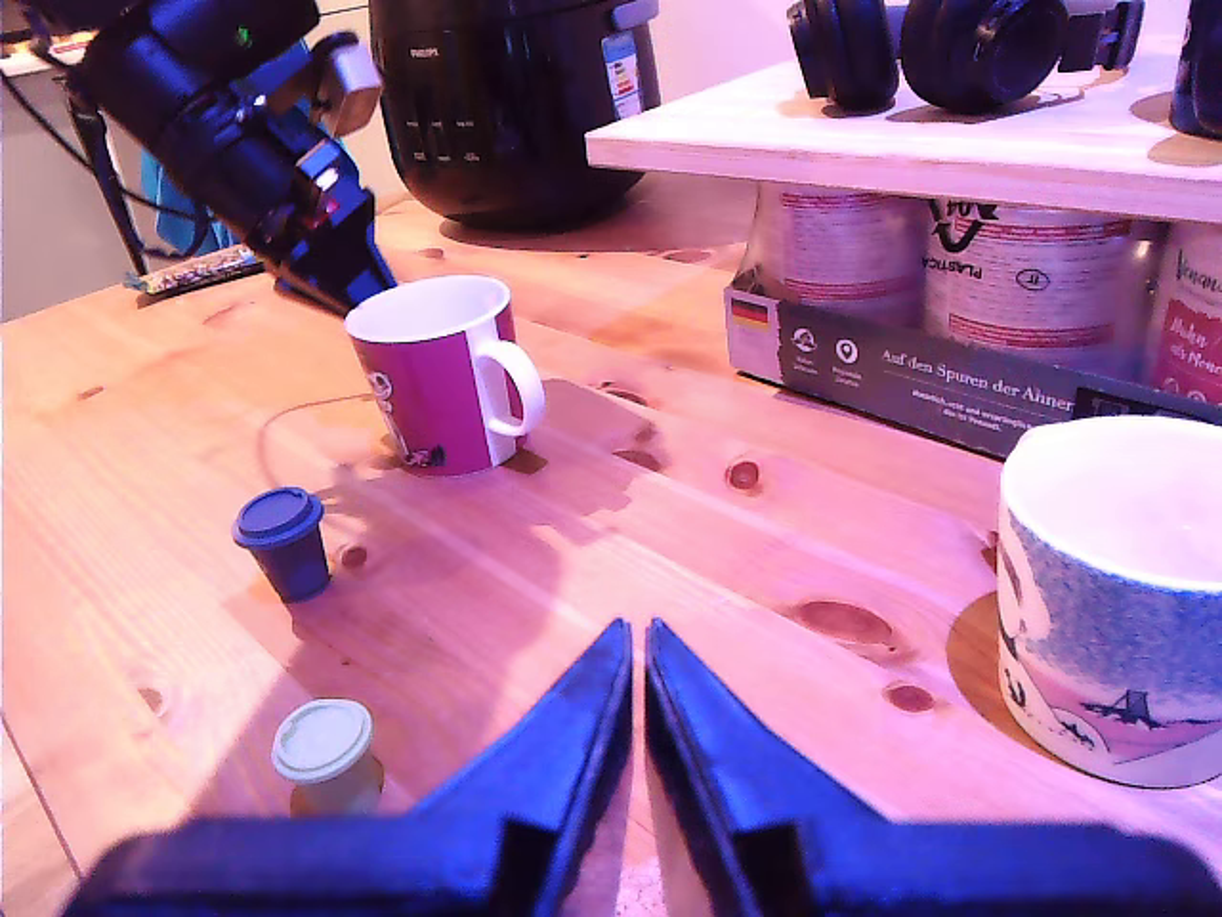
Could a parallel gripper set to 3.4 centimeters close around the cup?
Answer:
No.
